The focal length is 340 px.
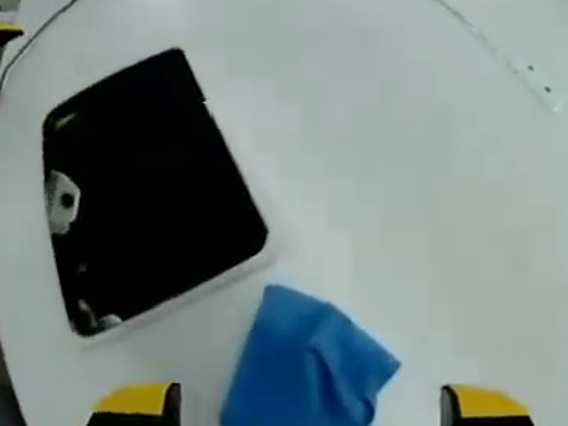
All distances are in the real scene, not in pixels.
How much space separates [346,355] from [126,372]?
0.14 metres

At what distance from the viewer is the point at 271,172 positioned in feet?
0.78

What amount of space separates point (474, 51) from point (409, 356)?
325 mm

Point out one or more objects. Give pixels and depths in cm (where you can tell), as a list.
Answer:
- mirror (148, 191)
- cloth (311, 377): 16.8 cm

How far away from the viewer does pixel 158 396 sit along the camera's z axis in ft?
0.29

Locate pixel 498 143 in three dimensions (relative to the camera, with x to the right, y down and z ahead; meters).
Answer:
(0.190, -0.065, 0.251)

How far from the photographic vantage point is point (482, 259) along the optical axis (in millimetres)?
212

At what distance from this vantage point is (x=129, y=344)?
7.60 inches

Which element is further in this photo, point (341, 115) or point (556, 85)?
point (556, 85)

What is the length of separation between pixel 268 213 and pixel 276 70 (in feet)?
0.45

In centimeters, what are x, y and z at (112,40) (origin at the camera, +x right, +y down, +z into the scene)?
(-19.5, -19.9, 30.9)

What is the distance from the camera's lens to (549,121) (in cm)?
26.7

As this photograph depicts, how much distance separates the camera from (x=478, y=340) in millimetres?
190

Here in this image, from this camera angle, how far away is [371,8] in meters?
0.32

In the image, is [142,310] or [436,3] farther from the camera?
[436,3]

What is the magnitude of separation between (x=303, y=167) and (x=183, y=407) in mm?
183

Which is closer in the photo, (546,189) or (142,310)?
(142,310)

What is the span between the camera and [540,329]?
0.623 ft
